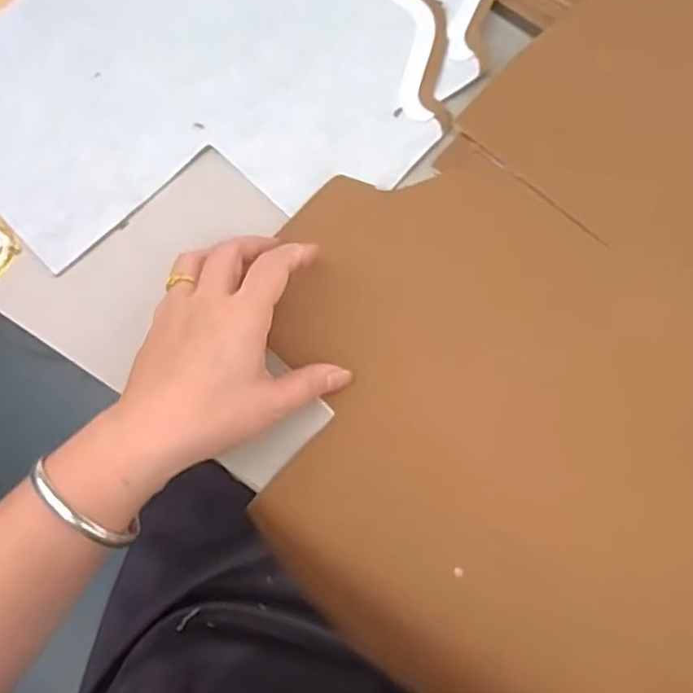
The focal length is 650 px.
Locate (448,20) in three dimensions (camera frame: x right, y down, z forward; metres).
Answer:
(0.068, -0.221, 0.436)

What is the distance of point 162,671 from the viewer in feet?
1.482

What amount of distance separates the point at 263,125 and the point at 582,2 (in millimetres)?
216

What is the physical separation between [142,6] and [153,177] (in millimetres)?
144

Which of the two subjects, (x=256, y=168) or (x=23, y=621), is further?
(x=256, y=168)

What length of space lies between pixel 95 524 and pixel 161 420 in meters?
0.055

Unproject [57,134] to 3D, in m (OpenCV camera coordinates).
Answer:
(-0.194, -0.142, 0.423)

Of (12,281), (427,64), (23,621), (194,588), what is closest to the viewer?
(23,621)

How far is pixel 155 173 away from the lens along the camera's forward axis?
0.415 m

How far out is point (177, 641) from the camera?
469 millimetres

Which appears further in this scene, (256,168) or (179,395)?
(256,168)

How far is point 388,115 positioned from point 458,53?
0.210 feet

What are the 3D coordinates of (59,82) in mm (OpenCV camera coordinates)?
(-198, -182, 432)

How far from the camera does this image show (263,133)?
1.385 feet

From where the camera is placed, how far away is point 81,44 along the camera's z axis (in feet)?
1.449

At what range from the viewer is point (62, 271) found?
39.7 centimetres

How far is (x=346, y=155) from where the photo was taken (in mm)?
417

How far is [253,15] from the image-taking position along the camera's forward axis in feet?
1.476

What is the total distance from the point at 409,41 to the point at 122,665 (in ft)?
1.562

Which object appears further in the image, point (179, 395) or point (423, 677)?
point (423, 677)

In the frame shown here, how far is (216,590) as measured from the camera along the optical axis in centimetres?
50.2

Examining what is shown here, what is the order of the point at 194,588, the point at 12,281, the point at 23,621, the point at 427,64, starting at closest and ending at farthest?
the point at 23,621
the point at 12,281
the point at 427,64
the point at 194,588

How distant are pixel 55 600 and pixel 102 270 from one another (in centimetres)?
19.0
